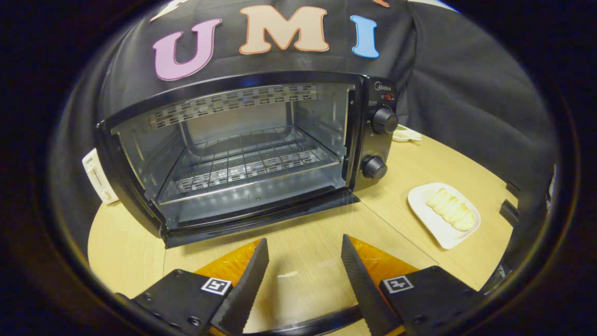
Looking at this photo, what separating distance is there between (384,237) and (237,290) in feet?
0.615

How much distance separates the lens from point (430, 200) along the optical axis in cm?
21.7

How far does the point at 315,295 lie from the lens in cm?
12.5

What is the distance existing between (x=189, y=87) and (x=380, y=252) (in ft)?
0.655

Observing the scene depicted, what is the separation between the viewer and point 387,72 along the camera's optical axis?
65.8cm

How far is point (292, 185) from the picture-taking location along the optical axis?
0.757 ft

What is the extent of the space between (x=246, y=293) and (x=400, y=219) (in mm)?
223

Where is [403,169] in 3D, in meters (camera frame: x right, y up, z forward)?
(0.223, -0.002, 0.317)

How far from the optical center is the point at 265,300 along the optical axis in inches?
4.72

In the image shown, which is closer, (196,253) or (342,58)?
(196,253)

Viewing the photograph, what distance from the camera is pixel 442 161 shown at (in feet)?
1.120

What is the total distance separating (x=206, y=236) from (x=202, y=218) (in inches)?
0.99

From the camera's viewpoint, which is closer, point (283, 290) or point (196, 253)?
point (283, 290)

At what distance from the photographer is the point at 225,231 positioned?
173 millimetres

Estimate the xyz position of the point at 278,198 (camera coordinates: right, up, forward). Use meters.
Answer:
(-0.025, -0.043, 0.210)

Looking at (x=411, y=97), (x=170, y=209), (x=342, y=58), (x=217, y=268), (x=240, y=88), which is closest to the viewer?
(x=217, y=268)

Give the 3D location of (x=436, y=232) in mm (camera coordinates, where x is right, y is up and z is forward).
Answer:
(189, -100, 164)

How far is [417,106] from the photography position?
29.35 inches

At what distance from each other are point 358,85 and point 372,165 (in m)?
0.117

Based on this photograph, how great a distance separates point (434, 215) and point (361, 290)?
0.211m

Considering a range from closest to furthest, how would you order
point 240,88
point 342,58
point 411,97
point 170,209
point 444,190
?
point 240,88
point 170,209
point 444,190
point 342,58
point 411,97

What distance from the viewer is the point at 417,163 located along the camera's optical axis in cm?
33.8
